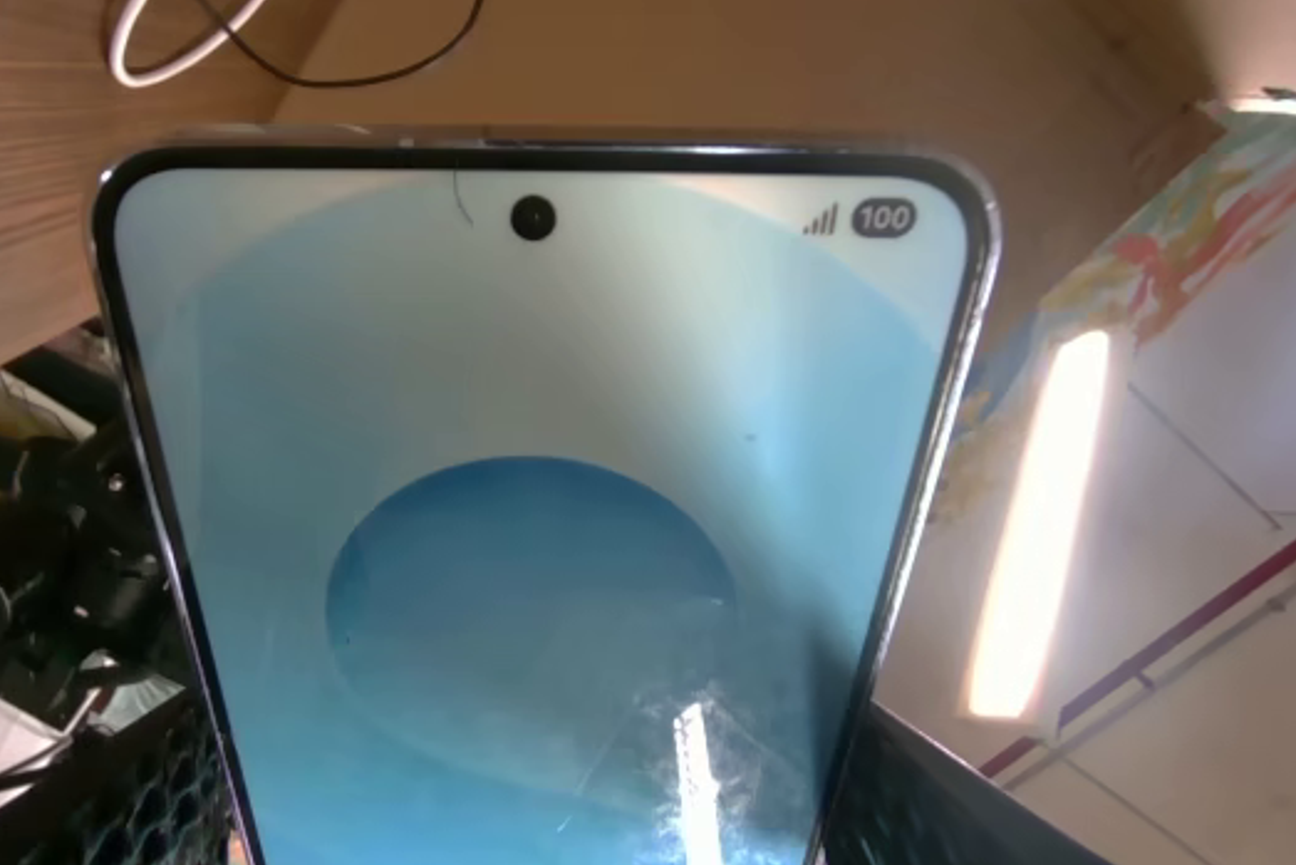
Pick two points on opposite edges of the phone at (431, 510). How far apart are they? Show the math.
Physical size ~ 7.2 cm
Opposite edges: (157, 510), (925, 510)
Size in the image = 925 - 157 = 768 px
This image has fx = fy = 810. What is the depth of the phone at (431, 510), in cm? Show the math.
Distance from the camera = focal length * physical size / size in the image = 810 * 7.2 / 768 = 7.6 cm
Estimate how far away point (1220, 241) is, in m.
2.448
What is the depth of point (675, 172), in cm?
6.2
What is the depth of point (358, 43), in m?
0.810
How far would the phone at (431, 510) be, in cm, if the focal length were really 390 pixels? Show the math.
Distance from the camera = focal length * physical size / size in the image = 390 * 7.2 / 768 = 3.7 cm
